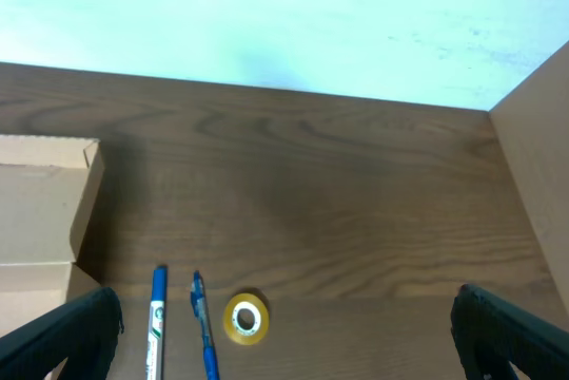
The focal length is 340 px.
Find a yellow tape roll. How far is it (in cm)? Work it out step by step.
Location: (246, 336)
Edges: (246, 293), (246, 344)
Span in pixels = 344 − 293 = 51 px
Real span ≈ 5.7 cm
Depth = focal length × real span / span in pixels = 340 × 5.7 / 51 = 38.0 cm
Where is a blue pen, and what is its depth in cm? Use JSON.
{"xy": [198, 302], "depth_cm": 41.4}
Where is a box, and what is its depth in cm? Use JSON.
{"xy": [25, 178], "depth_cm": 37.7}
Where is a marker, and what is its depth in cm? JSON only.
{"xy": [158, 291], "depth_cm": 40.5}
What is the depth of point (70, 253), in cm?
32.4
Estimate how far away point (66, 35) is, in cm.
48.0
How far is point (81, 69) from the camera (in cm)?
53.6
